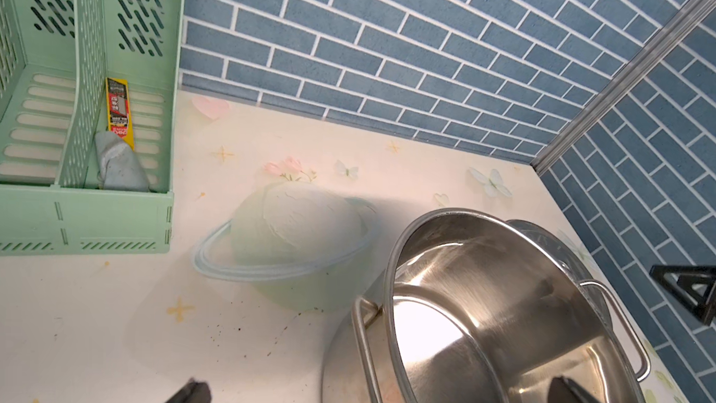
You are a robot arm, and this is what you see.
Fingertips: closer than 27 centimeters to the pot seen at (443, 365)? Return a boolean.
False
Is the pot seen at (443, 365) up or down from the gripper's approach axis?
Down
